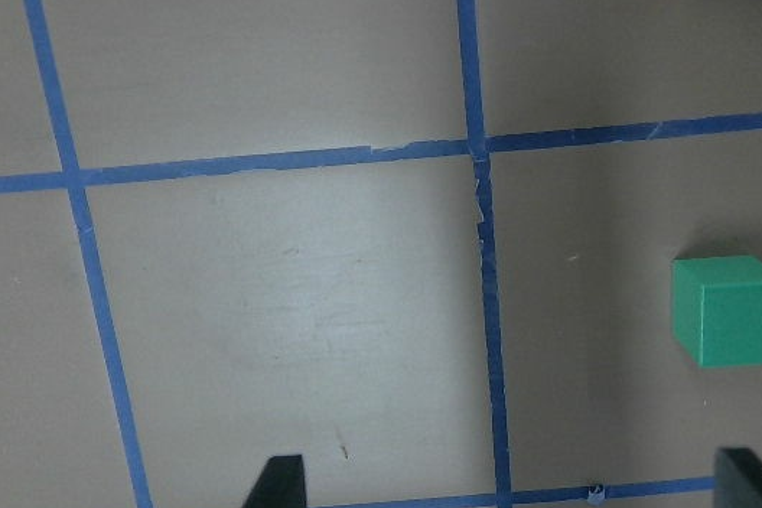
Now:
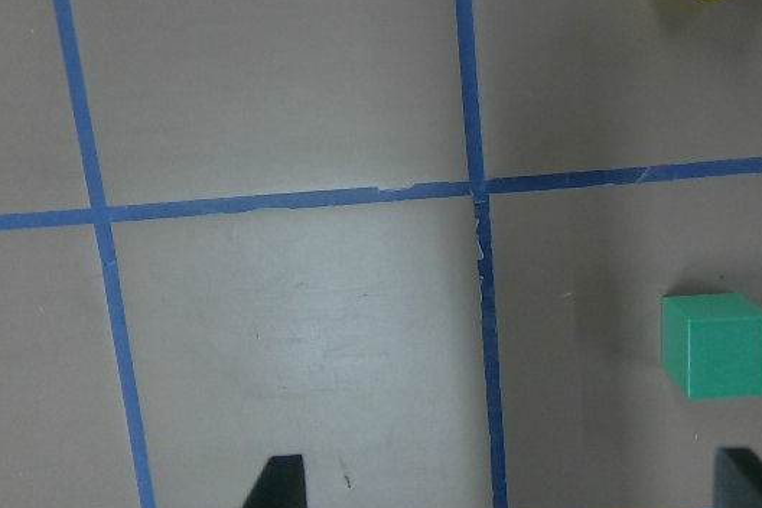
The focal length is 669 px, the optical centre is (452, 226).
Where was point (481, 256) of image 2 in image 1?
[481, 218]
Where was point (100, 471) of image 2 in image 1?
[87, 444]
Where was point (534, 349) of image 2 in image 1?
[538, 316]
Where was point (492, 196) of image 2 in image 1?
[493, 155]
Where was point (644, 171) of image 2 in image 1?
[655, 126]
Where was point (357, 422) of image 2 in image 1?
[353, 392]
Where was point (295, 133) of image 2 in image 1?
[280, 88]
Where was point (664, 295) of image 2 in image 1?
[675, 257]
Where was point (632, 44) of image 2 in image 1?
out of view
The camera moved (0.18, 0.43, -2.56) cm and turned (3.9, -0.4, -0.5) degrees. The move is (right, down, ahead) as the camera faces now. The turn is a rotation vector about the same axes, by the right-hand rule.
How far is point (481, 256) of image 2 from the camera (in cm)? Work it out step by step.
Same point in image 1: (481, 218)
Lens distortion: small
With the camera's turn undone = (481, 218) rotated by (-3.9, 0.4, 0.5) degrees = (486, 264)
Disparity in y = 264 - 256 = 8 px, too small to triangulate
Depth by eye ~ 42.7 cm
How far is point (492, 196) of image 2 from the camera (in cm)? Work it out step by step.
Same point in image 1: (493, 155)
Lens distortion: small
With the camera's turn undone = (493, 155) rotated by (-3.9, 0.4, 0.5) degrees = (498, 201)
Disparity in x = 498 - 492 = 6 px, too small to triangulate
Depth by eye ~ 42.0 cm
